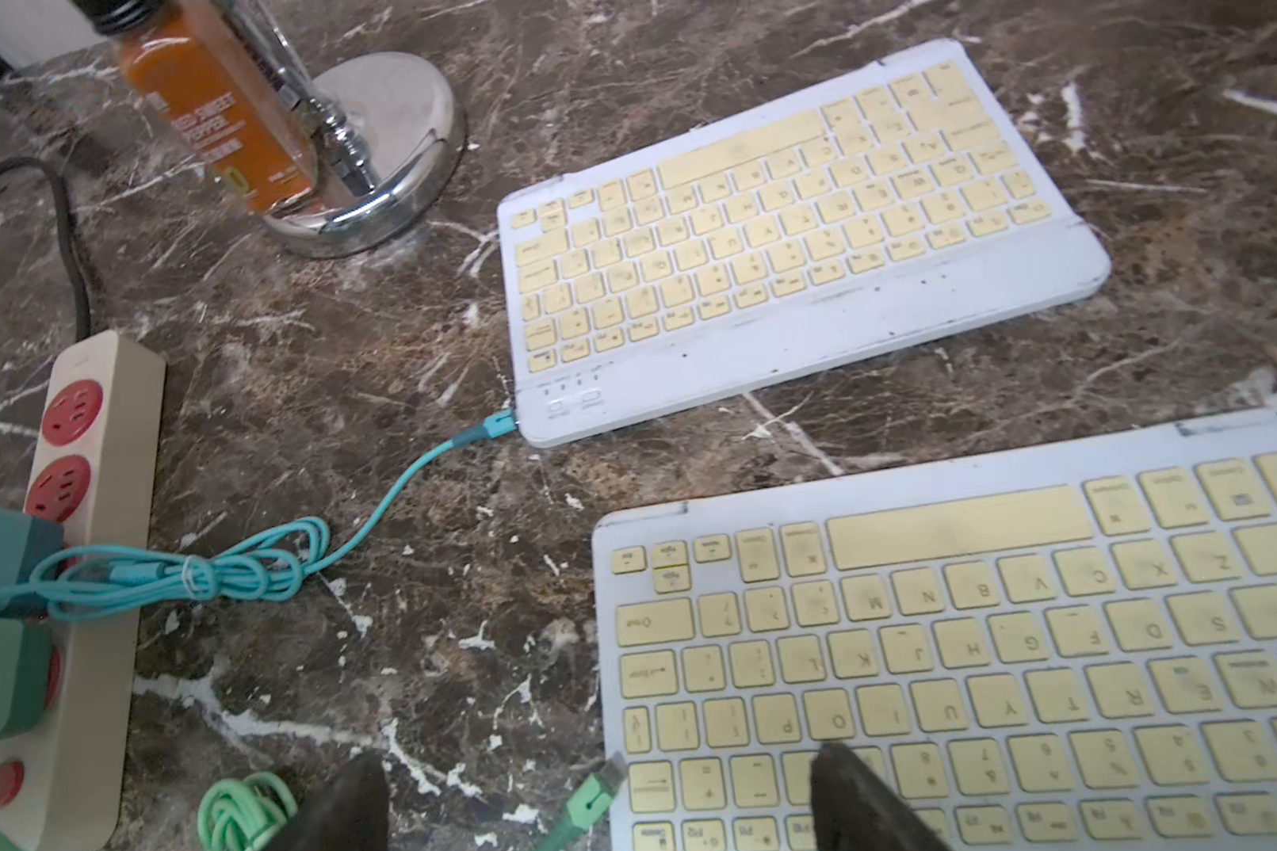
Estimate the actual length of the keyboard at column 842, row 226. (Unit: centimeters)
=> 24.6 centimeters
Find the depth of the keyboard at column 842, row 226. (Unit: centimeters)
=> 24.1 centimeters
